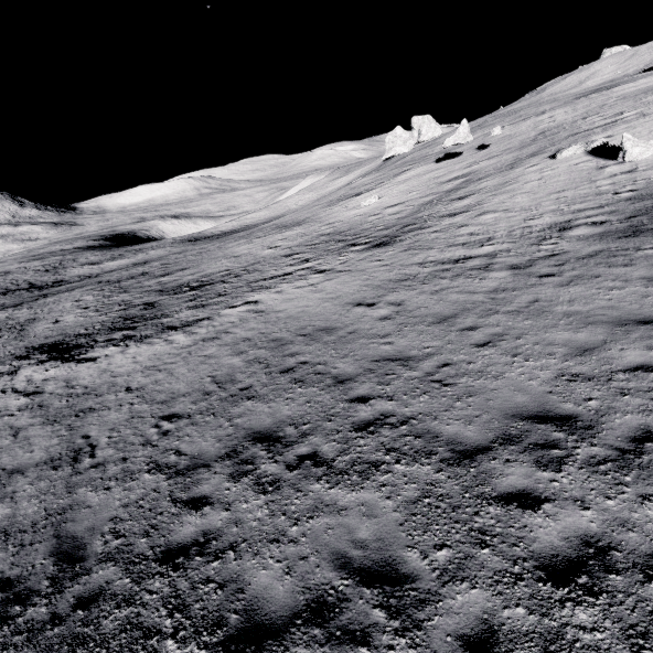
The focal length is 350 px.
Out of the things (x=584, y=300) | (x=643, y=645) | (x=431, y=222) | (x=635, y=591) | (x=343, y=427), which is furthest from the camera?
(x=431, y=222)

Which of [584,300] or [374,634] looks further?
[584,300]

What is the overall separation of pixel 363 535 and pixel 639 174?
21.5 metres

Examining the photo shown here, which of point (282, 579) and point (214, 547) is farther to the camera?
point (214, 547)

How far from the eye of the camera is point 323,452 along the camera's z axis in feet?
24.3

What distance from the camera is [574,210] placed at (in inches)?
646

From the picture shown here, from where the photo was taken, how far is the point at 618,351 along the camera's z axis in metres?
7.50

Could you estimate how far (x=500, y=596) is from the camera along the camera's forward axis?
4279mm

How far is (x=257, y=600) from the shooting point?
5.08 metres

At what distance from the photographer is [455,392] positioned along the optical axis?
26.1 feet

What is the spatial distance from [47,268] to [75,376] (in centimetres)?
7444

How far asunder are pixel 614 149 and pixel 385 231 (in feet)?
48.2

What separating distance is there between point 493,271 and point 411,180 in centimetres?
2819

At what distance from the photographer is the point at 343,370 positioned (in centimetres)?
1028

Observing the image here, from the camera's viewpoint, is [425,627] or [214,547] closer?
[425,627]

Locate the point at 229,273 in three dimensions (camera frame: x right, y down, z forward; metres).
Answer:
(-7.79, -4.38, 28.75)

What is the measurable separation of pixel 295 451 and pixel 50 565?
4.75 m

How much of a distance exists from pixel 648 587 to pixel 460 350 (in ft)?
19.6

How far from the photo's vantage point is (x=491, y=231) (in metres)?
18.0

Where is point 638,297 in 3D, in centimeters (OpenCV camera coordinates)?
(822, -78, 907)

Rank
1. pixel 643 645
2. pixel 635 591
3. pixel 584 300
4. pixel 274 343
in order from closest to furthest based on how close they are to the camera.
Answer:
pixel 643 645 < pixel 635 591 < pixel 584 300 < pixel 274 343

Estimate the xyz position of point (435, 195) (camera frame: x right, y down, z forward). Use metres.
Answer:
(9.05, -10.89, 28.81)

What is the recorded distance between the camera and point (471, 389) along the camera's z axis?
310 inches
